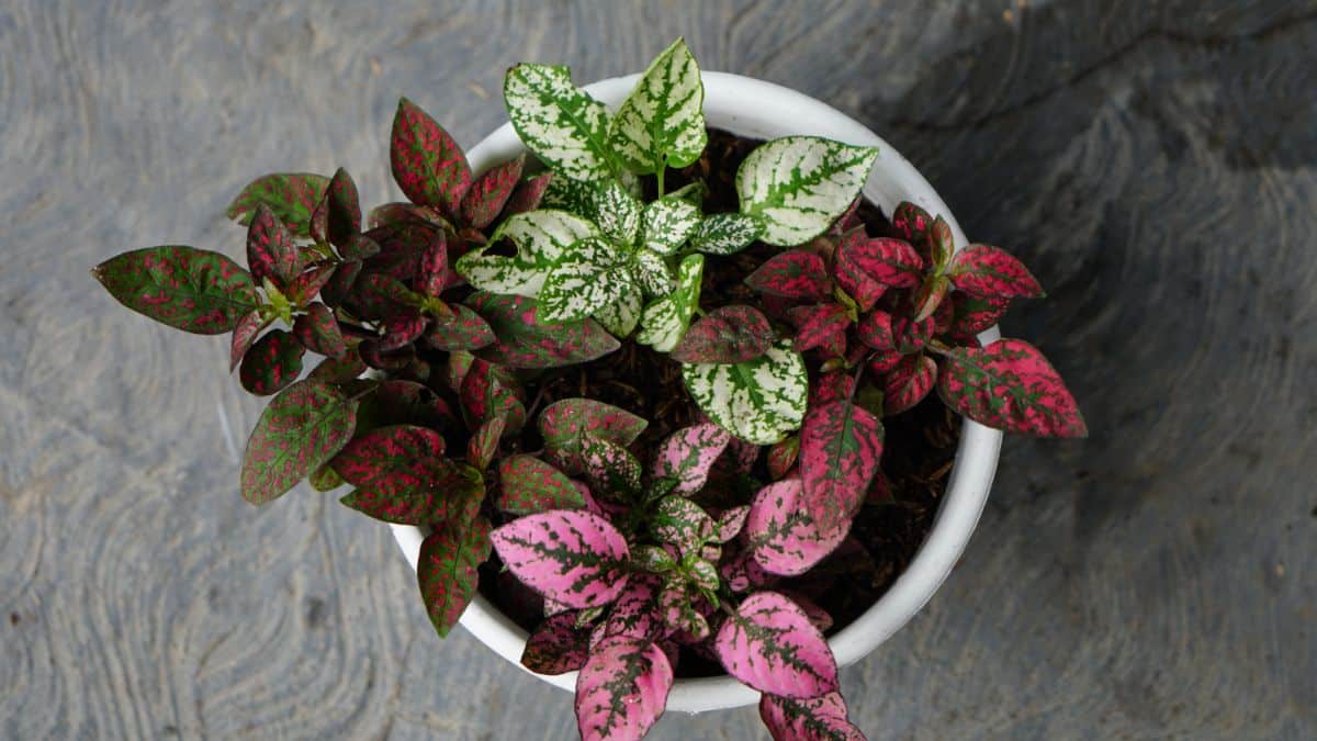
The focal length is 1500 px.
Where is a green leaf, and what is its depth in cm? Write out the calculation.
Position in the image: (180, 288)
Opposite edges: (92, 269), (258, 302)
Span in pixels = sqrt((258 - 92)**2 + (302 - 269)**2) = 169 px
Real span ~ 4.5 cm
Distance = focal length * real span / span in pixels = 1500 * 4.5 / 169 = 39.9 cm
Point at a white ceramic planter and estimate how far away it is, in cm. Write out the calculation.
Position in the image: (972, 452)
Opposite edges: (756, 700), (783, 89)
Span in pixels = sqrt((783 - 756)**2 + (700 - 89)**2) = 612 px
Real span ~ 18.5 cm
Distance = focal length * real span / span in pixels = 1500 * 18.5 / 612 = 45.3 cm
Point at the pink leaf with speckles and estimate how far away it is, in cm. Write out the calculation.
Position in the image: (1010, 391)
Opposite edges: (944, 365), (1087, 426)
Span in pixels = sqrt((1087 - 944)**2 + (426 - 365)**2) = 155 px
Real span ~ 4.2 cm
Distance = focal length * real span / span in pixels = 1500 * 4.2 / 155 = 40.6 cm
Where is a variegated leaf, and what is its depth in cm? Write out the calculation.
Position in the image: (801, 184)
Opposite edges: (740, 209), (877, 156)
Span in pixels = sqrt((877 - 740)**2 + (209 - 156)**2) = 147 px
Real span ~ 4.1 cm
Distance = focal length * real span / span in pixels = 1500 * 4.1 / 147 = 41.8 cm
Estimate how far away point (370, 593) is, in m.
0.604
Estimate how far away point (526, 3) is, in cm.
59.7
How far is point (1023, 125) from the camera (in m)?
0.585
